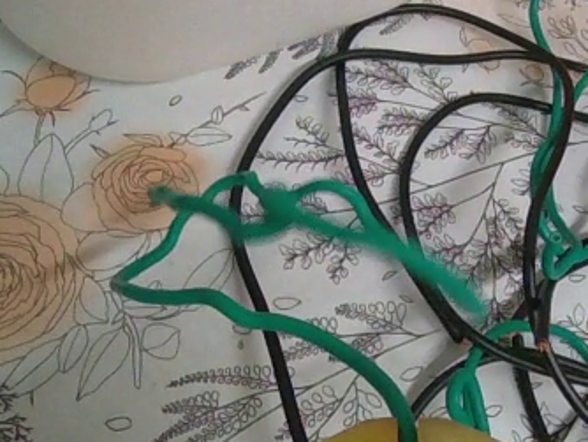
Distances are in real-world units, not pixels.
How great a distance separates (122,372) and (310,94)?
0.313 ft

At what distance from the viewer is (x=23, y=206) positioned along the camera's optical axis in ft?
0.592

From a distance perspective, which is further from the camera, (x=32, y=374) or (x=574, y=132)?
(x=574, y=132)

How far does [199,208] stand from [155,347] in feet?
0.119

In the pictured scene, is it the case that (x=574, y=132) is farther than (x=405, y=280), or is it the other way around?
(x=574, y=132)

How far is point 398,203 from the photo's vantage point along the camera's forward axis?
0.640ft

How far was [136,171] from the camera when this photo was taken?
189 mm

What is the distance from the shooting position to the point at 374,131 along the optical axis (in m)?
0.206

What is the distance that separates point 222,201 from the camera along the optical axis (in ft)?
0.617

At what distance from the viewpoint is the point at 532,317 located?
0.558 ft

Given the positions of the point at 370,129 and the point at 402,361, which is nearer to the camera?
the point at 402,361

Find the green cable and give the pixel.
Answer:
[286, 217]

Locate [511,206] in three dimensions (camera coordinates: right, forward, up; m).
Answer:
(0.066, 0.202, 0.004)

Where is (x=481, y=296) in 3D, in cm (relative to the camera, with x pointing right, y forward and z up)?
(5.3, 18.8, -2.1)

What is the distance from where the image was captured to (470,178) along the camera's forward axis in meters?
0.204

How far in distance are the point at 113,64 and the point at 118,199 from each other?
35 mm

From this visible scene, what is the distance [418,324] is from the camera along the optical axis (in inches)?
7.13

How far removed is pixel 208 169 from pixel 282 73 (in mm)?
41
